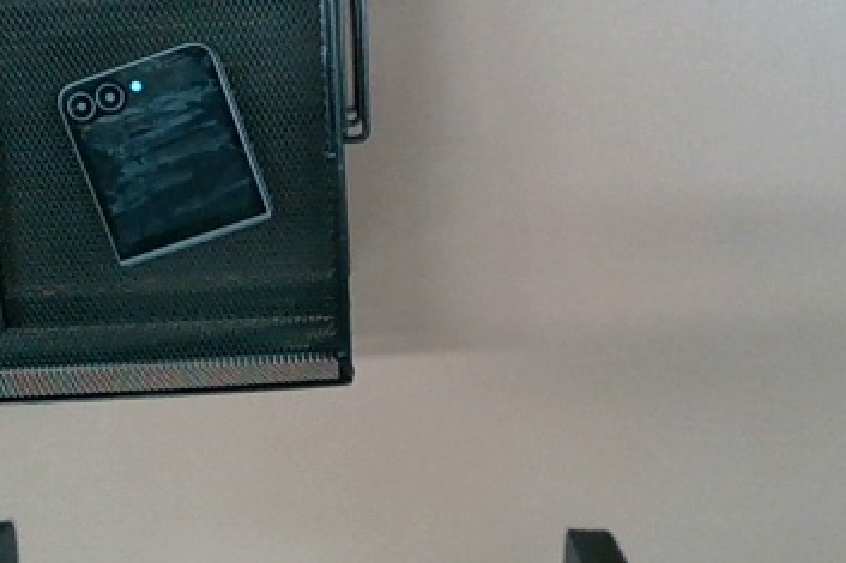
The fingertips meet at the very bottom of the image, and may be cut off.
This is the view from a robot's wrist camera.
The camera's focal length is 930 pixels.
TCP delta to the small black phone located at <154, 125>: 8.0 cm left; 7.0 cm up; 26.6 cm forward
